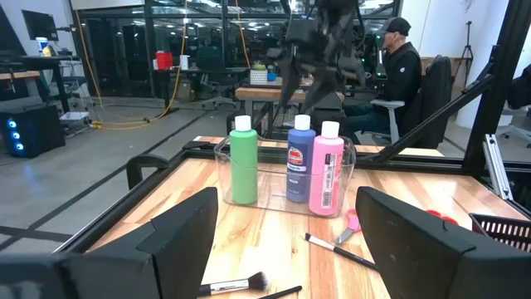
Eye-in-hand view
Quick one: in the image, is the pink bottle seen at (328, 144) right of the green bottle seen at (244, 136) or left of it?
right
Is the green bottle seen at (244, 136) broader than 100 millimeters?
No
Is the measured width of the pink bottle seen at (328, 144) below 80 millimeters?
Yes
if the fingers only open to 100 millimeters, is the blue bottle seen at (301, 136) too wide for them?
No
What is the camera-frame offset (left/right, up/down, forward/back) of the pink bottle seen at (328, 144) relative to the blue bottle seen at (301, 136)? Report lengths in millimetres. A rough figure will do.
41 right, 13 down, 24 back
